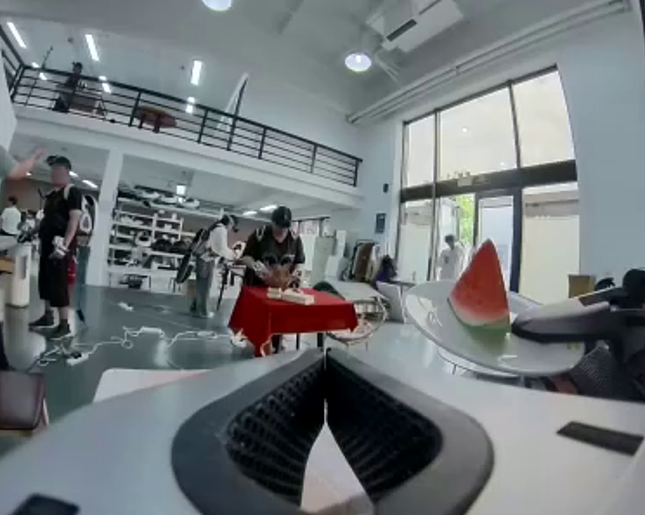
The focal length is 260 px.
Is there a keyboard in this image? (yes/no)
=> No.
Next: point [200, 134] or point [299, 323], which is closer to the camera?
=> Point [299, 323].
Determine whether point [94, 92] is positioned at a distance of less than 20 feet from the camera. (yes/no)
=> Yes.
Point to a slice, then give the depth in feet. (Use "N/A" if it's out of view.)
=> [481, 290], 0.6 feet
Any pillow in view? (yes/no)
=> No.
